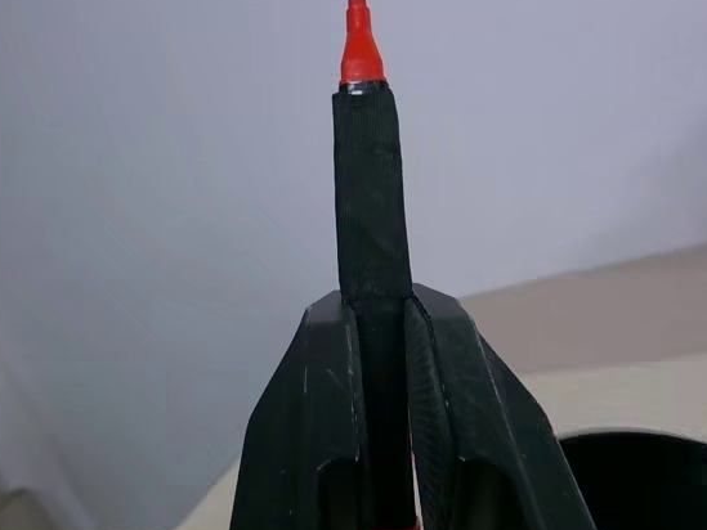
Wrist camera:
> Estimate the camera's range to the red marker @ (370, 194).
approx. 9.5 centimetres
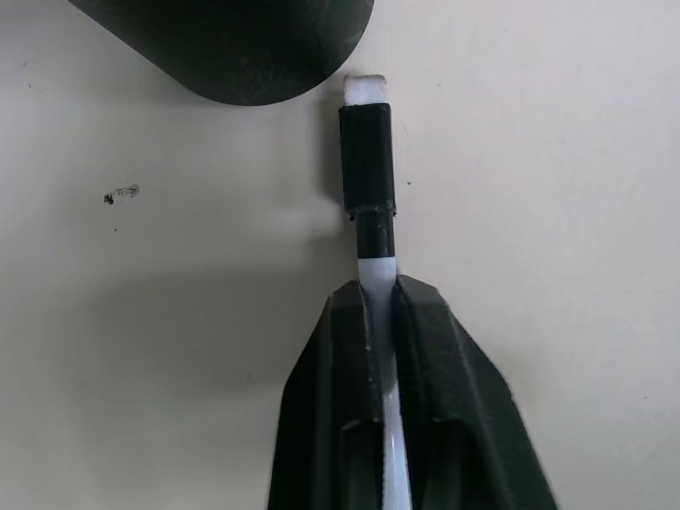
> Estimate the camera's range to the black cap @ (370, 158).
approx. 9.2 centimetres
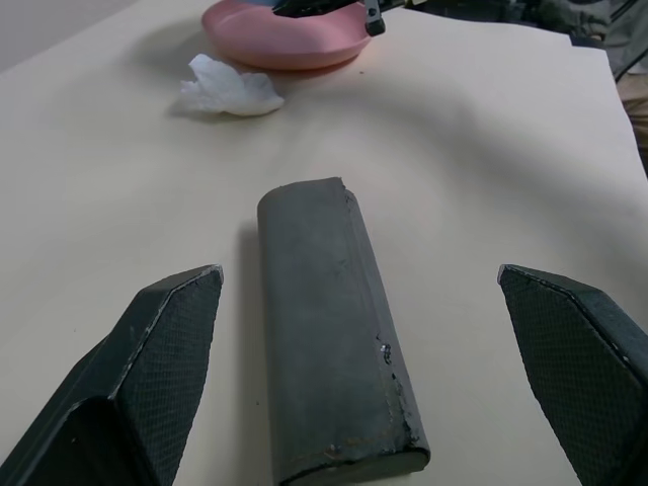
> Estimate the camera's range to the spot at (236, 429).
approx. 18.0 centimetres
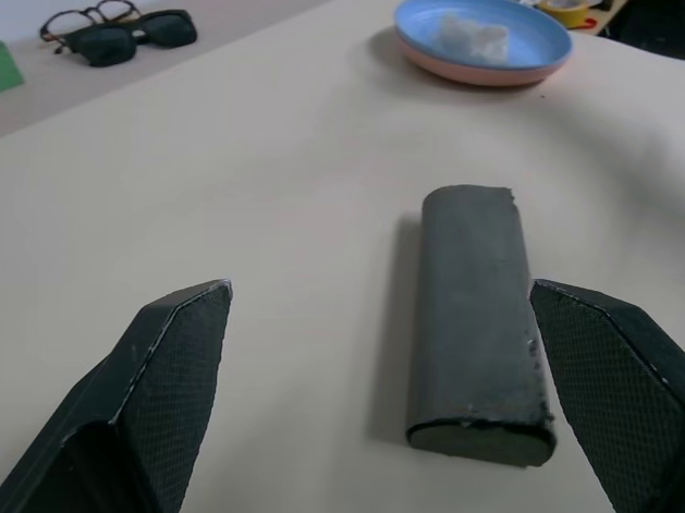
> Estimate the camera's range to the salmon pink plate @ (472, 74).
approx. 40.7 centimetres
